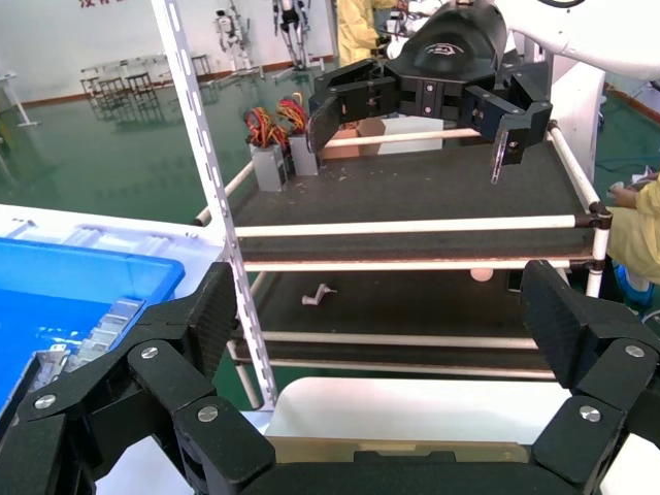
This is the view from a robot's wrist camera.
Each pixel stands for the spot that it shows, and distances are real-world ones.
* **the spot at pixel 548,242 ↔ the spot at pixel 90,329 distance:** 100.6 centimetres
* **the spot at pixel 90,329 distance to camera:** 52.2 centimetres
* **estimated 3D distance, the spot at pixel 554,160 to the spot at pixel 53,442:** 159.3 centimetres
* **the spot at pixel 186,421 depth value:** 8.5 centimetres
* **the spot at pixel 53,442 depth from viewpoint:** 8.3 centimetres
